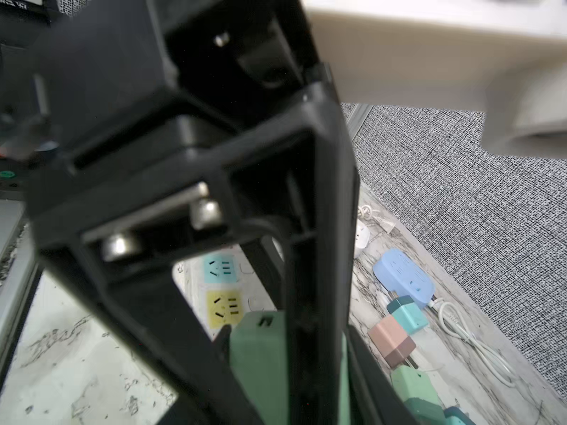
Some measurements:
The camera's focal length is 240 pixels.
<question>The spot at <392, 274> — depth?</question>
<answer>0.401 m</answer>
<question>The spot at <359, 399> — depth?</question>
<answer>0.069 m</answer>
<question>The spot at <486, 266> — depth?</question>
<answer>0.541 m</answer>
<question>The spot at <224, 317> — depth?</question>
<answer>0.221 m</answer>
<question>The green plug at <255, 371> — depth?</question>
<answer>0.079 m</answer>
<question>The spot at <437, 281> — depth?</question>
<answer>0.513 m</answer>
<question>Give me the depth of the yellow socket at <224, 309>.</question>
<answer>0.226 m</answer>
